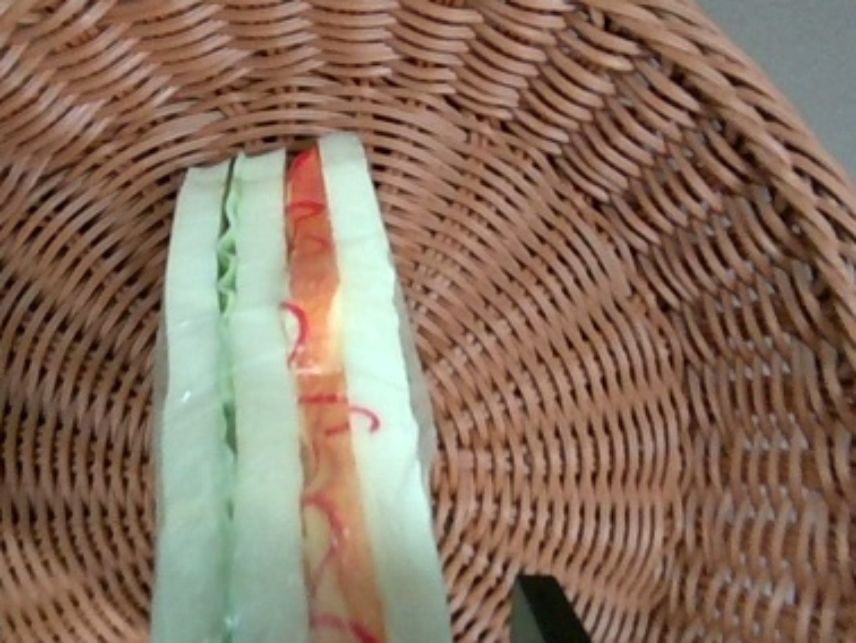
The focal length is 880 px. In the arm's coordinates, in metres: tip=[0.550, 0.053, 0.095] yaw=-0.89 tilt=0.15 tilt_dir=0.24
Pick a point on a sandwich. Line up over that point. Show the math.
Sandwich: pixel (304, 499)
Where the gripper would land: (260, 587)
Gap right in the image ≈ 0.008 m
Gap up in the image ≈ 0.018 m
Image right, in the arm's axes = (cos(yaw), sin(yaw)) = (cos(-0.89), sin(-0.89)) = (0.629, -0.777)
Image up, in the arm's axes = (-sin(yaw), cos(yaw)) = (0.777, 0.629)
Move = gap right × image right + gap up × image up = 0.008 × (0.629, -0.777) + 0.018 × (0.777, 0.629) = (0.019, 0.005) m
Target = tip + move = (0.550, 0.053) + (0.019, 0.005) = (0.569, 0.058) m
Distance to move = √(0.019² + 0.005²) = 0.01965 m
Lined up before the move (within 0.02 m)? 0.01965 < 0.02, so yes
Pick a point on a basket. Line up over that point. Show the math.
Basket: pixel (3, 340)
Where the gripper would land: (260, 587)
Gap right in the image ≈ -0.069 m
Gap up in the image ≈ 0.042 m
Image right, in the arm's axes = (cos(yaw), sin(yaw)) = (cos(-0.89), sin(-0.89)) = (0.629, -0.777)
Image up, in the arm's axes = (-sin(yaw), cos(yaw)) = (0.777, 0.629)
Move = gap right × image right + gap up × image up = -0.069 × (0.629, -0.777) + 0.042 × (0.777, 0.629) = (-0.011, 0.080) m
Target = tip + move = (0.550, 0.053) + (-0.011, 0.080) = (0.539, 0.133) m
Distance to move = √((-0.011)² + 0.080²) = 0.081 m
Lined up before the move (within 0.02 m)? 0.081 ≥ 0.02, so no
